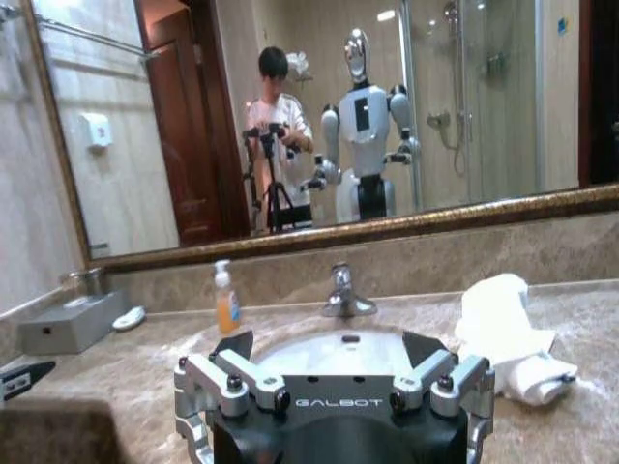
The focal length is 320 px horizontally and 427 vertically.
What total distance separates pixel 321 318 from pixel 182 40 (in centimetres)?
223.9

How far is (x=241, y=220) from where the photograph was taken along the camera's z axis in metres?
2.547

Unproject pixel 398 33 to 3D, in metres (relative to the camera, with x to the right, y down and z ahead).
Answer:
(0.826, -1.472, 3.032)

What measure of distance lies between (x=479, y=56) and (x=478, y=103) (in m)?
0.314

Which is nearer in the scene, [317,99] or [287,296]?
[287,296]

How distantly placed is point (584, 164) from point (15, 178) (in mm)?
2579

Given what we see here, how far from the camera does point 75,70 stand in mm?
1341

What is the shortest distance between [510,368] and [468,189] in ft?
9.189

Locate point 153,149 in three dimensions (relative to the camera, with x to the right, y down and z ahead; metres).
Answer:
(-0.881, -0.355, 1.710)

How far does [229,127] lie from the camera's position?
8.001ft

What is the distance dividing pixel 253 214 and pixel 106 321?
1217mm

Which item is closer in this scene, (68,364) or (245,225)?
(68,364)

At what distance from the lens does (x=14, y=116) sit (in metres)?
1.122

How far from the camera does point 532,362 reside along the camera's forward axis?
0.478 meters

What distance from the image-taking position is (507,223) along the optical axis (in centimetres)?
78.2

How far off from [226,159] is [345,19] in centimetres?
168.0

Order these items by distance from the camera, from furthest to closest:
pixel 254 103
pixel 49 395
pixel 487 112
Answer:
pixel 487 112
pixel 254 103
pixel 49 395

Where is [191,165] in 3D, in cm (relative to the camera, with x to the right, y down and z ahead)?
(-100.1, -42.7, 254.4)

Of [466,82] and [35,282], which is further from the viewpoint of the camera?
[466,82]

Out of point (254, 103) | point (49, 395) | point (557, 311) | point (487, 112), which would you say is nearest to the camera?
point (557, 311)

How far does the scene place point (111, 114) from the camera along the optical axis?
4.880 feet

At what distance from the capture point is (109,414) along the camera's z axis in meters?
0.763

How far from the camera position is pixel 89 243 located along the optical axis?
3.926 ft
